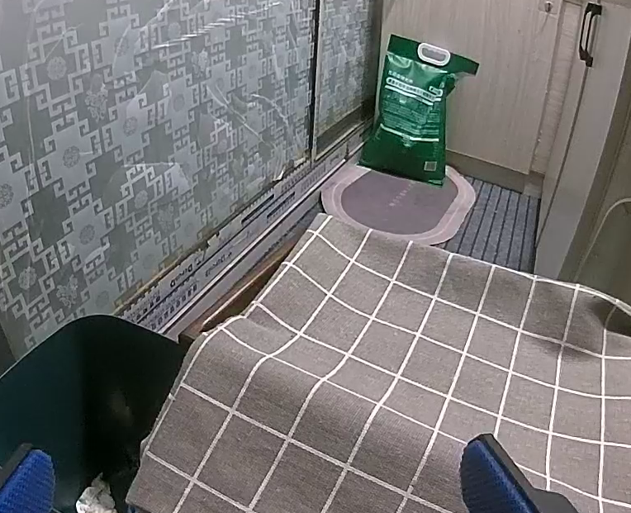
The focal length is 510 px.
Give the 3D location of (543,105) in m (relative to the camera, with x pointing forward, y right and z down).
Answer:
(1.374, 0.695, -0.459)

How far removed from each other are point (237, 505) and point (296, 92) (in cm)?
101.6

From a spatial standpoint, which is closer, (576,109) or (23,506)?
(23,506)

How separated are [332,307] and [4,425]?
1.277 ft

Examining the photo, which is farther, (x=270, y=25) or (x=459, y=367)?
(x=270, y=25)

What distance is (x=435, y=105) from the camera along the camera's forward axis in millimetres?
1440

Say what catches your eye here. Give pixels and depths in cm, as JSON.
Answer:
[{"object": "grey checked cloth", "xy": [414, 425], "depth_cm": 24.0}]

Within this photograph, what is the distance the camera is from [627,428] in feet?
0.806

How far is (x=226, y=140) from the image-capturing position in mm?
907

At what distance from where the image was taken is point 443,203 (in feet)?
4.693

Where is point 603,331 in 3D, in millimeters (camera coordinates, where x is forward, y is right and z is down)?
(314, 205, 48)

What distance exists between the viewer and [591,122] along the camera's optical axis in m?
0.732

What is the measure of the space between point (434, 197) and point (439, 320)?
3.839 feet

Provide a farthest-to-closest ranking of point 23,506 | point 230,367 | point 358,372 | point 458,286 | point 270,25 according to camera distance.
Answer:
point 270,25 → point 458,286 → point 358,372 → point 230,367 → point 23,506

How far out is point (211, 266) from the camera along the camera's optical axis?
977mm

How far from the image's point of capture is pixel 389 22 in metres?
1.441

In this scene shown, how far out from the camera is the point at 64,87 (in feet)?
1.740

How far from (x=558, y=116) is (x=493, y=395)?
4.449 feet
